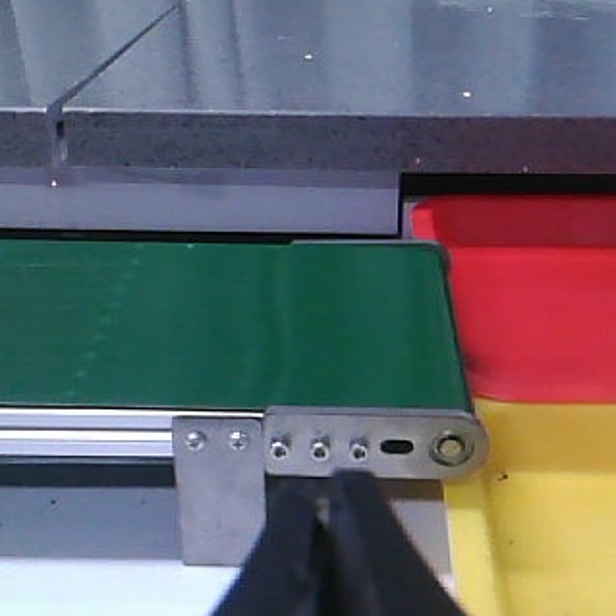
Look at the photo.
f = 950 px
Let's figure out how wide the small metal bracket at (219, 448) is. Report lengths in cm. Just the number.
3.2
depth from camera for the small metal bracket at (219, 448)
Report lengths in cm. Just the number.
34.6
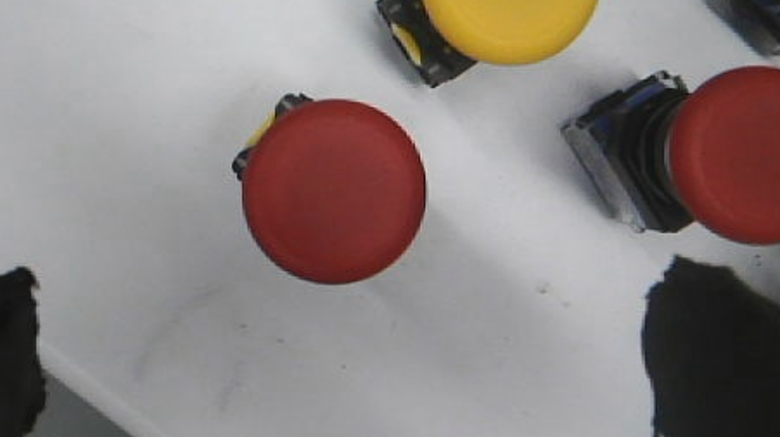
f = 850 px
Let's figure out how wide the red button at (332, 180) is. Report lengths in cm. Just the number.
3.7
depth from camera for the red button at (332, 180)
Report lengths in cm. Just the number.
17.3
